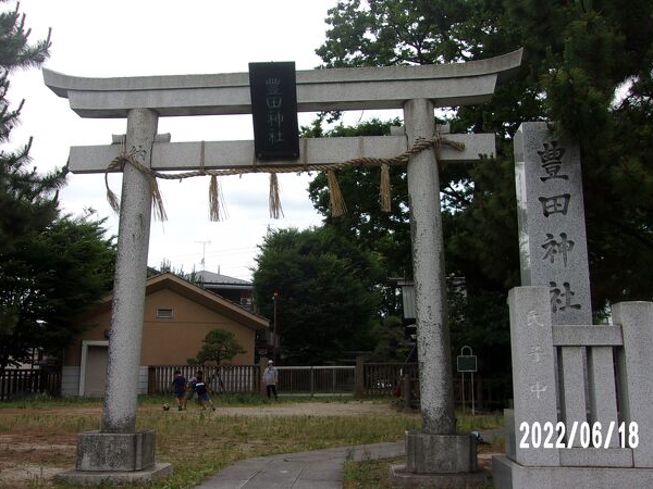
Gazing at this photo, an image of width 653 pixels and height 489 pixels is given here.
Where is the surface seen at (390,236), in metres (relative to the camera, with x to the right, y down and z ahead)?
(1.96, -0.25, 19.61)

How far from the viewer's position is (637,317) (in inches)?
216

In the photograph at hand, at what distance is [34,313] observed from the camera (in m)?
23.5

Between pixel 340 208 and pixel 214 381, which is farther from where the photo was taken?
pixel 214 381

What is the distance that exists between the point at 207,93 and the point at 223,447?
239 inches

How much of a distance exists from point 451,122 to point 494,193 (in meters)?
9.87

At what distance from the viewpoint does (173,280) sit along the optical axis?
26.5 meters

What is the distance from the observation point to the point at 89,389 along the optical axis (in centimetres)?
2516

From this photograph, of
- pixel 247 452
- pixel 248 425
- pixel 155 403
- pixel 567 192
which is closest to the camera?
pixel 567 192

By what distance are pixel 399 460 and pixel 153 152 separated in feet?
18.5

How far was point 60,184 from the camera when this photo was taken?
12.3 m

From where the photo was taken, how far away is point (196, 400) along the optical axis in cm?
2160

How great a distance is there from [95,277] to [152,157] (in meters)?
17.8

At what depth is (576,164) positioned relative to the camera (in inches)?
285

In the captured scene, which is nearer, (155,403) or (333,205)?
(333,205)

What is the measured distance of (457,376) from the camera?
18718mm

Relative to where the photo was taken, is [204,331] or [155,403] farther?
[204,331]

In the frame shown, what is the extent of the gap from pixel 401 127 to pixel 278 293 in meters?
27.0

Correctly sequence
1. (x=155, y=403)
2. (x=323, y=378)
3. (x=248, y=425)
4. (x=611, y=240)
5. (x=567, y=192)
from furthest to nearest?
1. (x=323, y=378)
2. (x=155, y=403)
3. (x=248, y=425)
4. (x=611, y=240)
5. (x=567, y=192)

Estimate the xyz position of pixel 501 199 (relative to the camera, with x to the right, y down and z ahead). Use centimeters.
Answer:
(218, -56, 793)

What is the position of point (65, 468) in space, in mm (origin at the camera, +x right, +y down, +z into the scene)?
(-3469, 2991, 8522)

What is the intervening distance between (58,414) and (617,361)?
15.2 meters

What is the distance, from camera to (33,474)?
8040 millimetres
